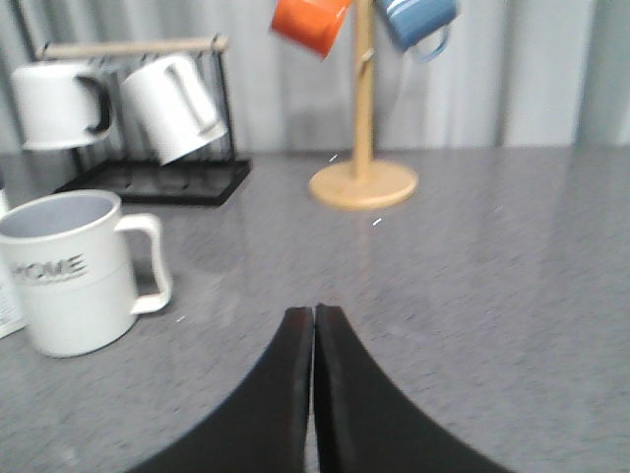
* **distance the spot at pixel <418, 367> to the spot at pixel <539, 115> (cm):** 48.7
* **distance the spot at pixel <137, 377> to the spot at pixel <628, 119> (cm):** 67.2
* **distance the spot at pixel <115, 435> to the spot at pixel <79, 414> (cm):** 3.4
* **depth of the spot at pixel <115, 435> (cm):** 29.1
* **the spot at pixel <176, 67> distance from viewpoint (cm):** 52.0
